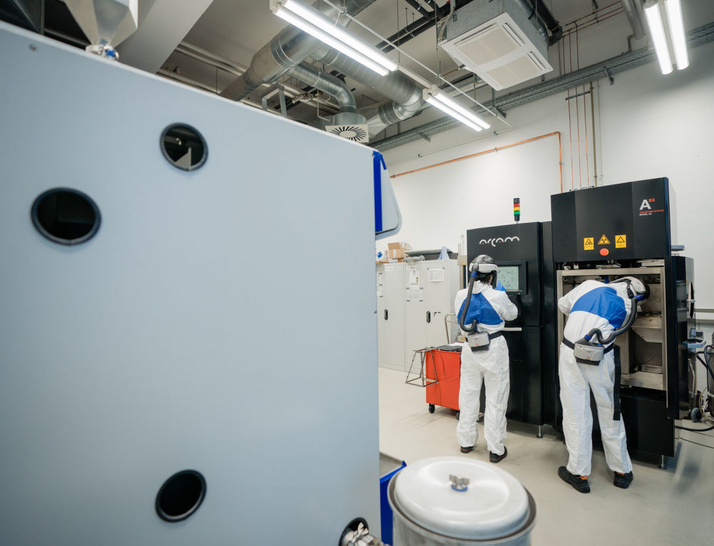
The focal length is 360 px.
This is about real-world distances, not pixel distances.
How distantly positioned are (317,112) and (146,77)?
6361 mm

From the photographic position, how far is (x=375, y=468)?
0.94 meters

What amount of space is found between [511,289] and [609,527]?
185 cm

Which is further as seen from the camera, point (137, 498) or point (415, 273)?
point (415, 273)

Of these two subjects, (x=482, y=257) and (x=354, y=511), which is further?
(x=482, y=257)

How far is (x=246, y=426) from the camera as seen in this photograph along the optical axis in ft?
2.26

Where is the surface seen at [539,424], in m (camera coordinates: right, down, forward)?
(1.66, 1.38, 3.31)

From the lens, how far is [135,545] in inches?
22.1

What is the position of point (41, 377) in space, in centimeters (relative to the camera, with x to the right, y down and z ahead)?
(-42, 14, 49)

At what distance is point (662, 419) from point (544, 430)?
1.03 m

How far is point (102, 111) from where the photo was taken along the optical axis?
0.53 metres

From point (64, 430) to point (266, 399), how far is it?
1.03ft

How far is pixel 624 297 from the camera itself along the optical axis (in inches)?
102

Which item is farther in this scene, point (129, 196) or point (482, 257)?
point (482, 257)

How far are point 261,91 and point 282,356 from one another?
6.05 m

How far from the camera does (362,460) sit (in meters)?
0.90

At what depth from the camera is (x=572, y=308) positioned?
2.71 metres

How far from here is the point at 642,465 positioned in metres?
2.81

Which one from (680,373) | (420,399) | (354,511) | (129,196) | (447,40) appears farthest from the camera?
(420,399)

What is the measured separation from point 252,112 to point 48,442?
63 centimetres

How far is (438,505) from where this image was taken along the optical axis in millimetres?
572

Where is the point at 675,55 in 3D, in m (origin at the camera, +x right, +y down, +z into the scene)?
(2.62, -1.79, 3.00)

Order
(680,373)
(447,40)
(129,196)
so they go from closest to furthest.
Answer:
1. (129,196)
2. (680,373)
3. (447,40)
